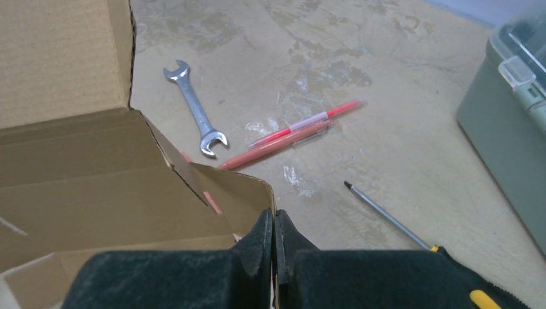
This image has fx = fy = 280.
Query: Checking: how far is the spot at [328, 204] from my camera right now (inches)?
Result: Somewhere near 11.5 in.
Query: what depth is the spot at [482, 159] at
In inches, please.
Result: About 11.7 in.
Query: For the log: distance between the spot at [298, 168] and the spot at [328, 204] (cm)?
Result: Somewhere around 5.1 cm.
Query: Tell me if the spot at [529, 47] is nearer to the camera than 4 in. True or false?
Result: false
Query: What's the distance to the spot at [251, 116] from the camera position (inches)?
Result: Estimated at 13.8 in.
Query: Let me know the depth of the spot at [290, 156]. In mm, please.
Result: Somewhere near 320 mm.
